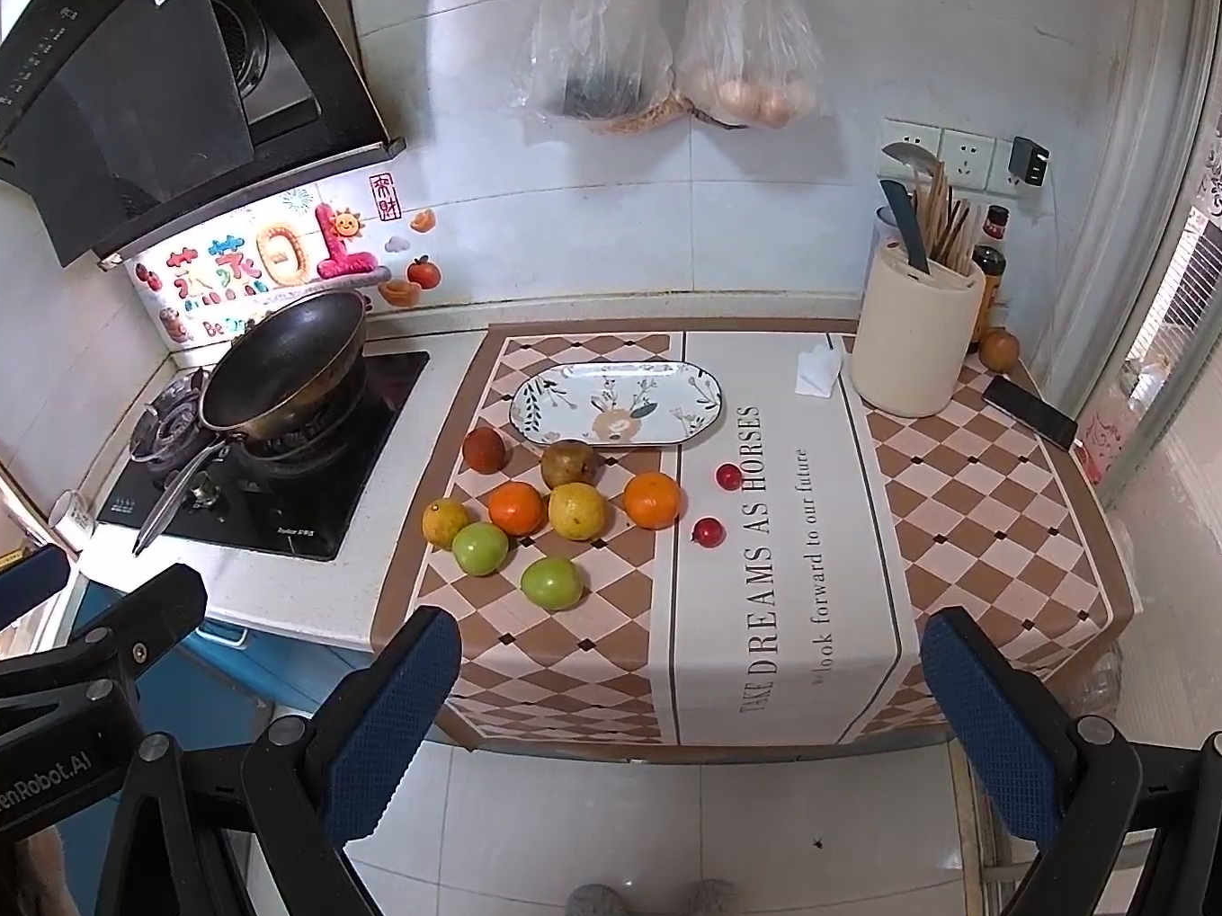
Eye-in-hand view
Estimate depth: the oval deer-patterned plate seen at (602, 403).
740 mm.
